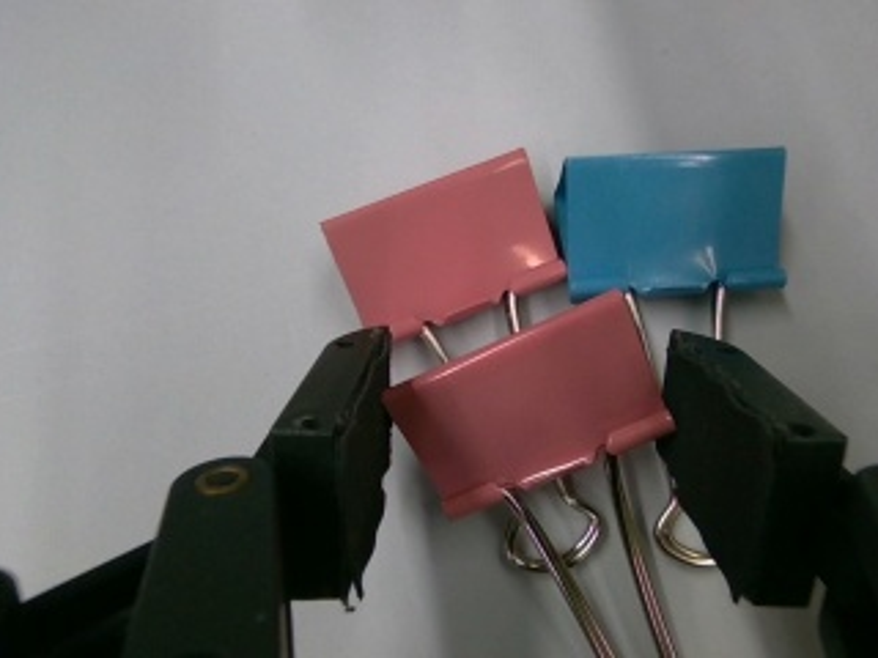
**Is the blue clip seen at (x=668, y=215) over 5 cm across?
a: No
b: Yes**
a

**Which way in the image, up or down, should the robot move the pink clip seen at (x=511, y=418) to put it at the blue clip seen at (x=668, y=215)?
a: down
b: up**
b

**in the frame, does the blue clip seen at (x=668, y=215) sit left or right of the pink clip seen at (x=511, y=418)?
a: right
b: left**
a

